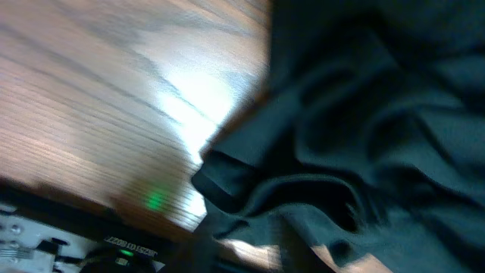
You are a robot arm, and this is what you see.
<question>How far does the TCP still need to travel forward to reach the level of the black fabric located at [354, 158]? Tell me briefly.</question>
<answer>Looks like 80 mm.</answer>
<question>Which way is the black fabric located at [354, 158] from the fingertips, left or right, and how far? Tell me briefly.</question>
<answer>79 mm right, roughly.</answer>
